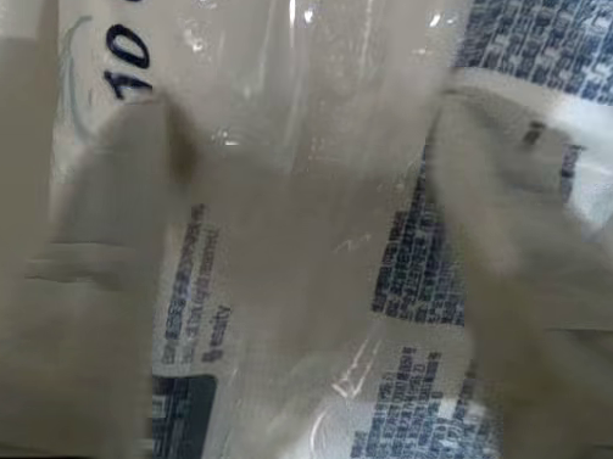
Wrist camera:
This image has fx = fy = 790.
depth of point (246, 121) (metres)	0.15
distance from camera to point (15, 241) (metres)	0.20
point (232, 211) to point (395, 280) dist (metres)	0.04
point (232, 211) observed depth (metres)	0.16
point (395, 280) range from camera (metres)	0.17
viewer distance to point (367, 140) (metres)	0.15
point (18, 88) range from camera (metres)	0.18
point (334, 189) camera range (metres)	0.16
